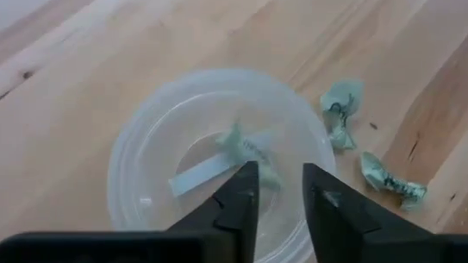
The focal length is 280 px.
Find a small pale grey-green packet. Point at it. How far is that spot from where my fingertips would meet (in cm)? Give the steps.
Where the fingertips would meet: pixel (284, 178), depth ~ 11.0 cm
Small pale grey-green packet: pixel (341, 99), depth ~ 20.1 cm
Ahead = object depth - fingertip depth = 20.1 - 11.0 = 9.1 cm
Right of the fingertips ~ 4.9 cm
Down from the fingertips ~ -4.1 cm
Total distance = sqrt(ahead**2 + right**2 + down**2) = sqrt(9.1**2 + 4.9**2 + (-4.1)**2) = 11.1 cm
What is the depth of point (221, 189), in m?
0.082
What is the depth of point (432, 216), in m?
0.189
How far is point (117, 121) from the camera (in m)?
0.182
